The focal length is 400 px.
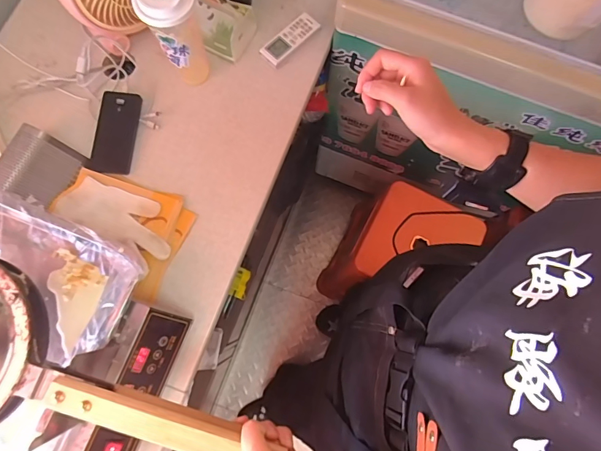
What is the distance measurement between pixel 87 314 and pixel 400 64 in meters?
0.510

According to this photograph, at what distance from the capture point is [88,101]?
2.357 feet

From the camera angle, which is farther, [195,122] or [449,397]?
[195,122]

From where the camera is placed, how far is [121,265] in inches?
21.40

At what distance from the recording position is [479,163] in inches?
16.94

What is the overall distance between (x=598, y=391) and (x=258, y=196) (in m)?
0.560

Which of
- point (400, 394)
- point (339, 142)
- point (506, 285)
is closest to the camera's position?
point (506, 285)

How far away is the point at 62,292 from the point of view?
0.546 m

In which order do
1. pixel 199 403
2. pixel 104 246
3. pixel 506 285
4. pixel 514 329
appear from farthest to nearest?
pixel 199 403, pixel 104 246, pixel 506 285, pixel 514 329

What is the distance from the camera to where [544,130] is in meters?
0.742

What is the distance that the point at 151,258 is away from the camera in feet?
2.133

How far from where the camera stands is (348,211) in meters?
1.504

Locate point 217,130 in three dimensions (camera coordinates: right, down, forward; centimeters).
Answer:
(-15.0, -17.3, 72.1)

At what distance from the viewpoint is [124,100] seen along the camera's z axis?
70.6 cm

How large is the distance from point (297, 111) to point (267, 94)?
6.6 centimetres

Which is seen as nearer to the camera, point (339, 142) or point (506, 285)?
point (506, 285)

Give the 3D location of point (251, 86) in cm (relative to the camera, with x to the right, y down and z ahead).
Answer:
(-9.1, -26.1, 74.3)

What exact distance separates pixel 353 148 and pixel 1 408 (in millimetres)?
967

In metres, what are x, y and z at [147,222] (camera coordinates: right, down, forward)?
(-0.254, -0.006, 0.666)

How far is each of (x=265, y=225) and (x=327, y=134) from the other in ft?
1.048

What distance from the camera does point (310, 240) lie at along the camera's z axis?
4.884 ft

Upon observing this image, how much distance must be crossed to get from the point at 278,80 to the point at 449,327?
1.850 feet

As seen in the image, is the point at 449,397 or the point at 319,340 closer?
the point at 449,397
